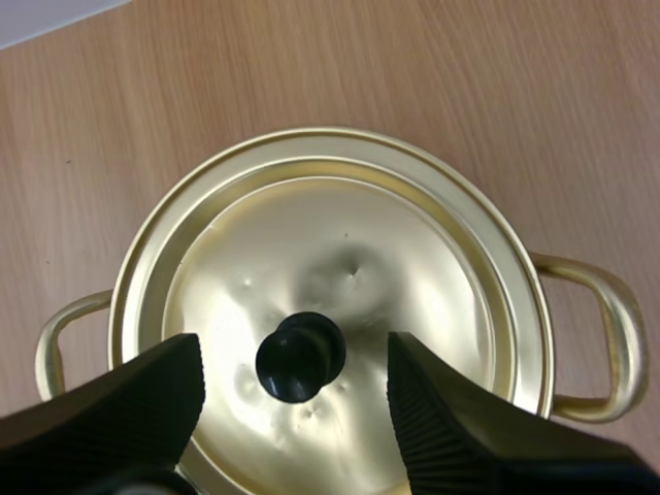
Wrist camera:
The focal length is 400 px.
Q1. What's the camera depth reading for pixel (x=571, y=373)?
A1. 204 millimeters.

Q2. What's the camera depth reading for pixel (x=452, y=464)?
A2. 67 millimeters.

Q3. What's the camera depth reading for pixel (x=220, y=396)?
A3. 159 millimeters.

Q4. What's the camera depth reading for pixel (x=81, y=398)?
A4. 74 millimeters.

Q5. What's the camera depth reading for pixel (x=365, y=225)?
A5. 151 millimeters.

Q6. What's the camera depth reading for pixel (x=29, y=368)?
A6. 266 millimeters.

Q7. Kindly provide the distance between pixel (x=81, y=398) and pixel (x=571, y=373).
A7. 216 millimeters.

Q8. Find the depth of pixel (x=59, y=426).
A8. 64 millimeters.

